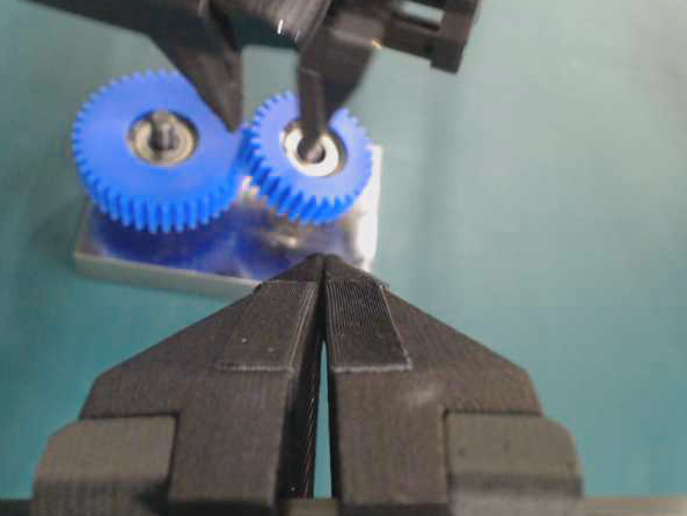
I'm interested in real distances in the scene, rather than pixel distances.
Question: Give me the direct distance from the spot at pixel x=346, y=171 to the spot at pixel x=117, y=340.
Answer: ~14.3 cm

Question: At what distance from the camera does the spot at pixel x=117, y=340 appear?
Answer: ~37.1 cm

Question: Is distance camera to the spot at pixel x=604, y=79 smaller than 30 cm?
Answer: No

